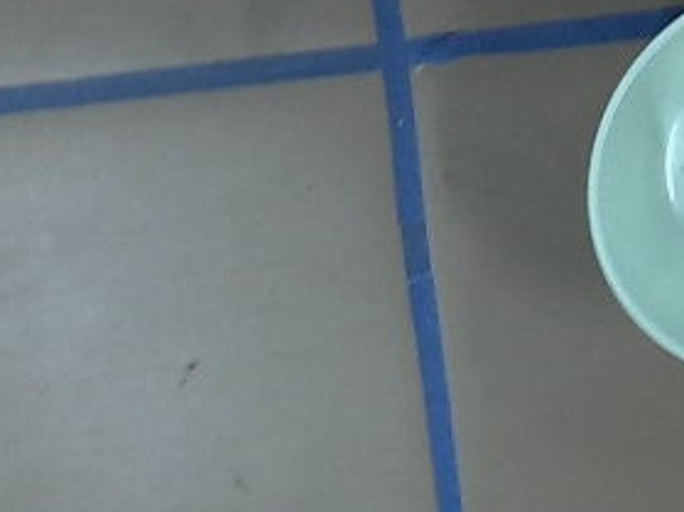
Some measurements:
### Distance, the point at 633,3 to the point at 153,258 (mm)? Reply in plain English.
Straight-line distance, the point at 633,3 to the point at 153,258: 203 millimeters.

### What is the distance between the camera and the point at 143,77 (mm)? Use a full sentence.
The point at 143,77 lies at roughly 431 millimeters from the camera.

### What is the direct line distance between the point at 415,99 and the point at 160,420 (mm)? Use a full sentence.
The 3D distance between the point at 415,99 and the point at 160,420 comes to 163 millimeters.

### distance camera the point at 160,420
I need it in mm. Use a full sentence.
The photo places the point at 160,420 at a depth of 465 millimeters.

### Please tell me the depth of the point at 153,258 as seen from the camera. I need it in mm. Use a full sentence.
The point at 153,258 has a depth from the camera of 448 millimeters.

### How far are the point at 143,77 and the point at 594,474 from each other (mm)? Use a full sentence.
The Euclidean distance from the point at 143,77 to the point at 594,474 measures 231 millimeters.

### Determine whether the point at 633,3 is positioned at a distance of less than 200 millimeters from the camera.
Nope.

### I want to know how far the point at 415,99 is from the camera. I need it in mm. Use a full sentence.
From the lens, the point at 415,99 is about 420 millimeters away.

